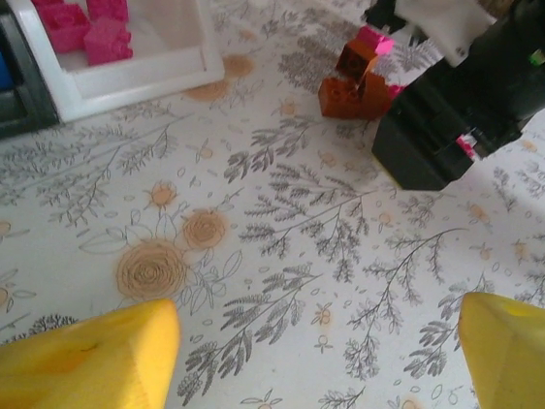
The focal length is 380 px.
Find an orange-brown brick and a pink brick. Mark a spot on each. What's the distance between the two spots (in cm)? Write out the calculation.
Orange-brown brick: pixel (359, 59), depth ≈ 37.5 cm
Pink brick: pixel (66, 21), depth ≈ 29.8 cm
Difference across the image ≈ 24.3 cm
Depth difference = 37.5 - 29.8 = 7.7 cm
Distance = √(difference across the image² + depth difference²) = √(24.3² + 7.7²) = 25.5 cm
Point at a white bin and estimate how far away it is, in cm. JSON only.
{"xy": [176, 57], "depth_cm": 27.8}
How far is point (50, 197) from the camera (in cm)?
23.7
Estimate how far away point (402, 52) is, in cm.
45.2
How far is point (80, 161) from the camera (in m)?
0.257
